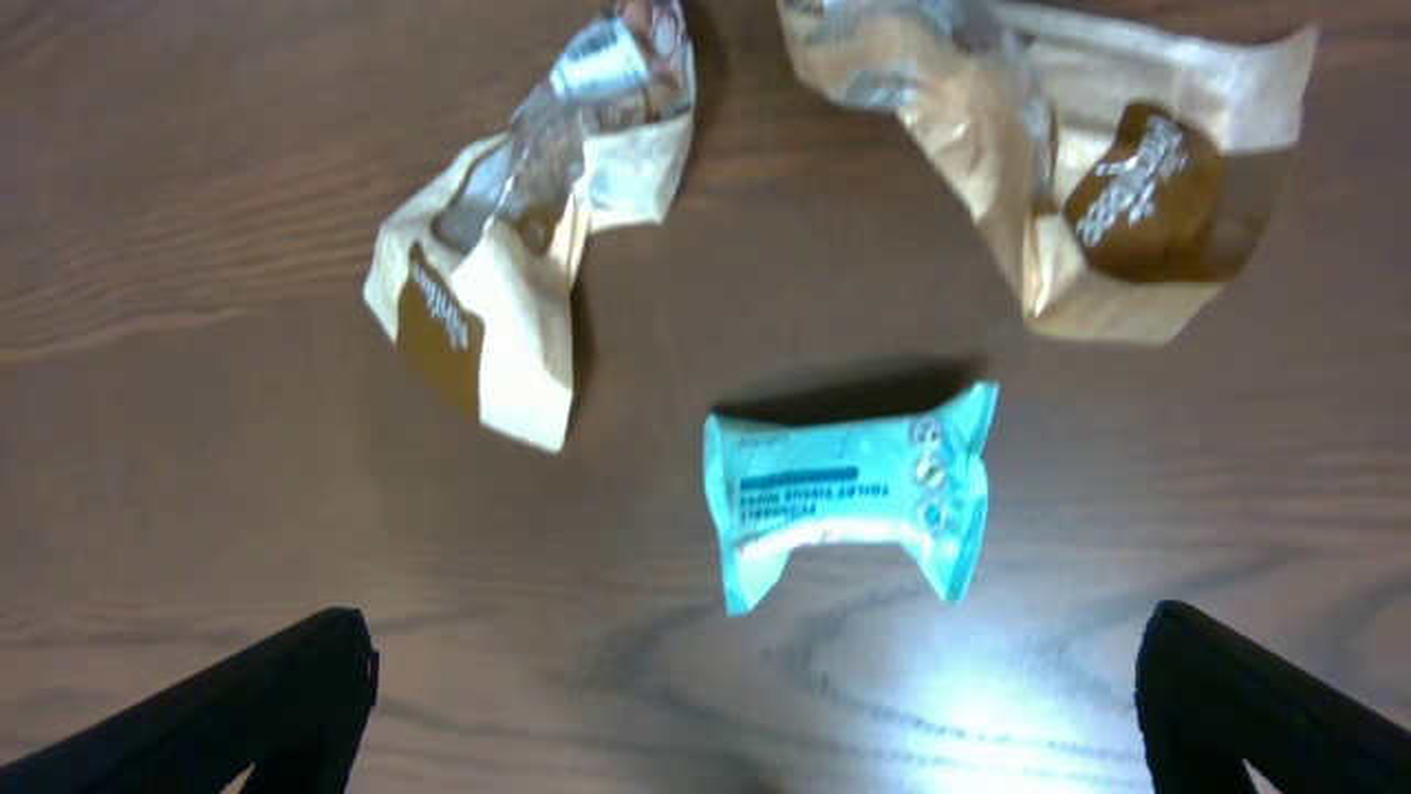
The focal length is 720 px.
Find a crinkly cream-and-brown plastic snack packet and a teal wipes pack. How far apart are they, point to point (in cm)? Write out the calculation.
Crinkly cream-and-brown plastic snack packet: pixel (1105, 129), depth ≈ 25.6 cm
Teal wipes pack: pixel (874, 481), depth ≈ 27.4 cm
Difference across the image ≈ 15.2 cm
Depth difference = 27.4 − 25.6 = 1.8 cm
Total distance = √(difference across the image² + depth difference²) = √(15.2² + 1.8²) = 15.3 cm
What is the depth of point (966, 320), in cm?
30.6
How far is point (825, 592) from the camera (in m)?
0.327
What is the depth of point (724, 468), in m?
0.310
